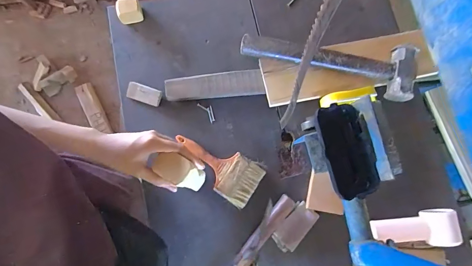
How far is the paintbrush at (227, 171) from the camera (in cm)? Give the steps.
Edge pixels: (176, 135), (254, 192)
True span parallel to the image plane ≈ 19.6 cm
Span in pixels = sqrt((254 - 176)^2 + (192 - 135)^2) = 97 px
Focal length ≈ 290 px
Depth = focal length * true span / span in pixels = 290 * 19.6 / 97 = 58.6 cm
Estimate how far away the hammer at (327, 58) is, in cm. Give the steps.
Edge pixels: (240, 53), (416, 65)
True span parallel to the image plane ≈ 35.7 cm
Span in pixels = sqrt((416 - 240)^2 + (65 - 53)^2) = 176 px
Depth = focal length * true span / span in pixels = 290 * 35.7 / 176 = 58.8 cm
